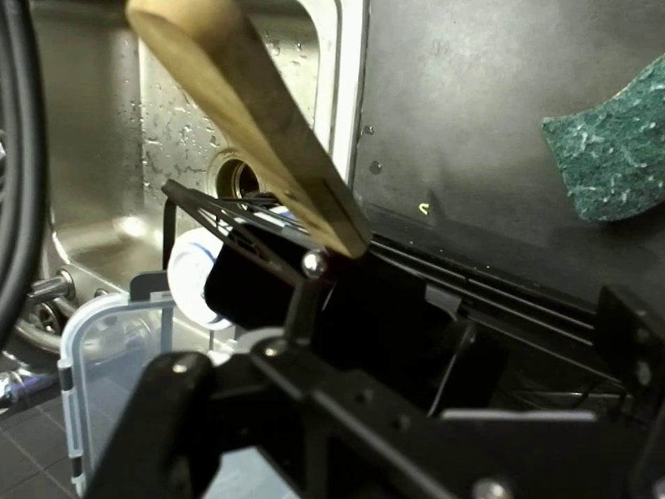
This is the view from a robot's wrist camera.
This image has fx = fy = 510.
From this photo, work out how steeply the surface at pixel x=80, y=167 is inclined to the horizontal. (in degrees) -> Approximately 84 deg
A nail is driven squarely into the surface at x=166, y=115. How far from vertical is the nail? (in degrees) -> Approximately 2 deg
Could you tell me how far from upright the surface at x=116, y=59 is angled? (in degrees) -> Approximately 44 deg
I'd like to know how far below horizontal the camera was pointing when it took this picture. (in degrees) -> Approximately 49 deg
